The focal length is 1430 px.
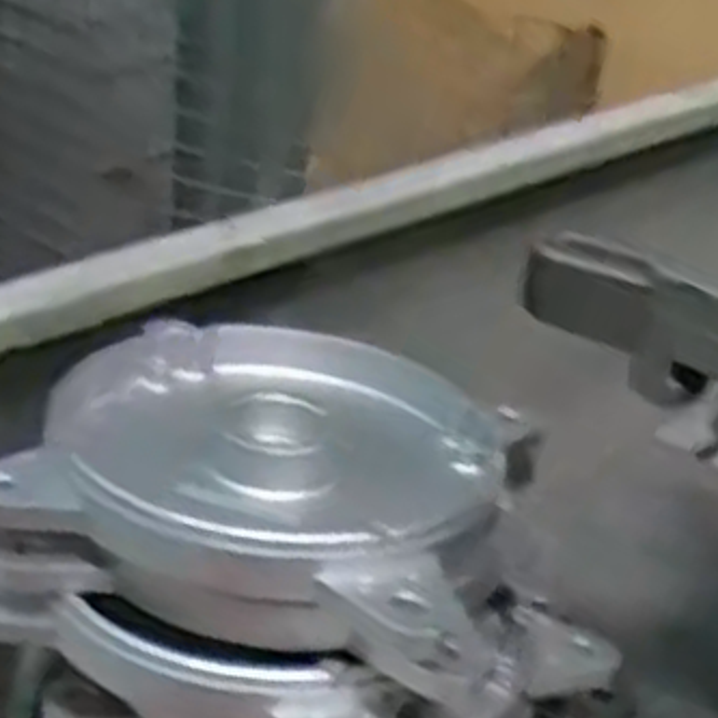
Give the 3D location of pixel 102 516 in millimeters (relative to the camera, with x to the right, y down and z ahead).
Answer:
(-73, 45, 403)

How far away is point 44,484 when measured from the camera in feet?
1.35

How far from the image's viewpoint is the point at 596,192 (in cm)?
74.9

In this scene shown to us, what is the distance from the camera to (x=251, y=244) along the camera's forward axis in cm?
57.7

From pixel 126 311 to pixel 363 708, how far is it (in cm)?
19.0

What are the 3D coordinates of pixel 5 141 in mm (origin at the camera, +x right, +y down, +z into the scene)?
(-554, -342, 2197)

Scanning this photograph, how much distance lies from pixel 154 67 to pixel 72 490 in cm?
181.2

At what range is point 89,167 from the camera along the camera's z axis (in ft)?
7.14

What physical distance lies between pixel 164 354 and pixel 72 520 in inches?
4.27

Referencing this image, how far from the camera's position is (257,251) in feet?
1.91

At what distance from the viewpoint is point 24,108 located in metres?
2.17

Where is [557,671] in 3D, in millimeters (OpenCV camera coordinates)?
(64, 102, 475)

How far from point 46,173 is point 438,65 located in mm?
717

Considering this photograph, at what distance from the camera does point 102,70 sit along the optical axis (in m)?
2.13

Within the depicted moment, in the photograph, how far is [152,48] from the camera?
6.958 ft

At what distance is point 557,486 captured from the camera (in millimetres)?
757

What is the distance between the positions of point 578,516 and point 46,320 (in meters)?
0.35

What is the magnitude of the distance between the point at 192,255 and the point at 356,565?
19.7 centimetres

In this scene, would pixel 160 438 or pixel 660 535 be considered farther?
pixel 660 535

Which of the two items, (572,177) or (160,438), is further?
(572,177)
